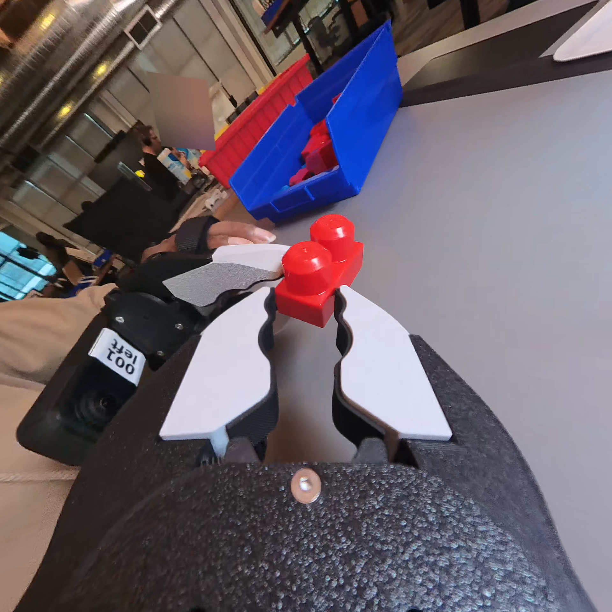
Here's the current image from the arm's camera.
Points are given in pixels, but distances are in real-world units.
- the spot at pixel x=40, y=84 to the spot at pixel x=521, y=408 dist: 645.7 centimetres
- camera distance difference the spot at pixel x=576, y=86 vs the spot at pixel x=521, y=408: 10.1 centimetres
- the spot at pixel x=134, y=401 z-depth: 7.0 centimetres
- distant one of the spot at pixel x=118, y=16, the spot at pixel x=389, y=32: The spot at pixel x=118, y=16
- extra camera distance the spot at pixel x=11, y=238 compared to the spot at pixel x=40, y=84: 107.5 centimetres
